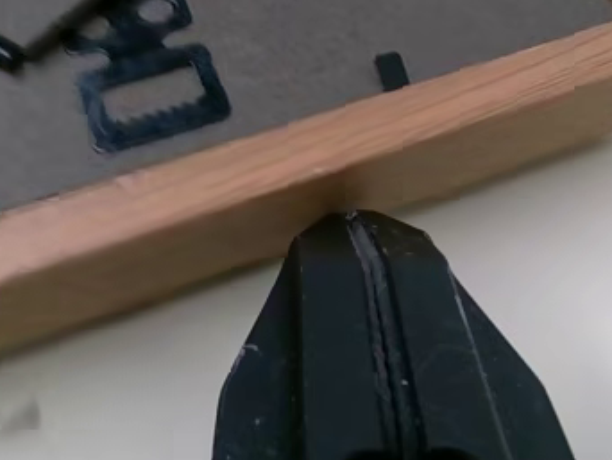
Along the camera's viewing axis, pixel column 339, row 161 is 9.3 cm out.
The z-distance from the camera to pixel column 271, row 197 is 9.0 cm.
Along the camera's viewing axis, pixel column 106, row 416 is 10.2 cm out.
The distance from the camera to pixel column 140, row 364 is 10.0 cm.
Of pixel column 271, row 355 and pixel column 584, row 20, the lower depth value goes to pixel column 271, row 355.
